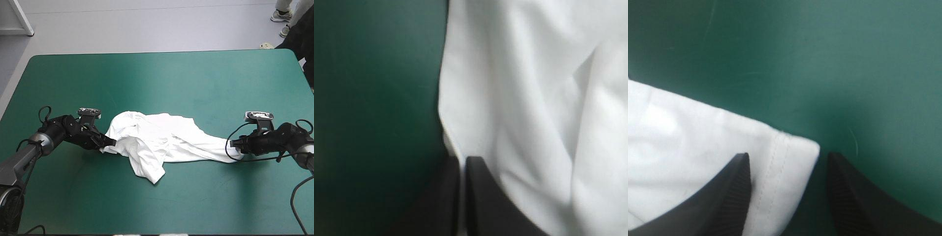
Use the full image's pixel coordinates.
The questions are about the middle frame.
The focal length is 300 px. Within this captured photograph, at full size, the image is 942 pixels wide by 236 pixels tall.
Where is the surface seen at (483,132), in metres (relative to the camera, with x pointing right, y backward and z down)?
(0.005, -0.118, 0.005)

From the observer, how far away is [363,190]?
112 mm

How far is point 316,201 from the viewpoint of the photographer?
4.31 inches

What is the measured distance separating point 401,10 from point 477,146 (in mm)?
58

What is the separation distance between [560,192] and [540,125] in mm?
29

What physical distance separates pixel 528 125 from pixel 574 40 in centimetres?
3.6

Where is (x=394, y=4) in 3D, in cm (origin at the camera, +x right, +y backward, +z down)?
(-2.7, -10.5, -4.0)

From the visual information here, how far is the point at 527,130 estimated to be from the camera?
11.5 centimetres

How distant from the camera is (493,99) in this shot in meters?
0.116

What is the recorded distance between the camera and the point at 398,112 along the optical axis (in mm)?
111

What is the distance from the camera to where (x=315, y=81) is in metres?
0.104

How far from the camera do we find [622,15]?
11.5 centimetres

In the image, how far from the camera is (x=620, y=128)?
0.409 ft

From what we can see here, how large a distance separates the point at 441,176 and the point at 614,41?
3.28 inches
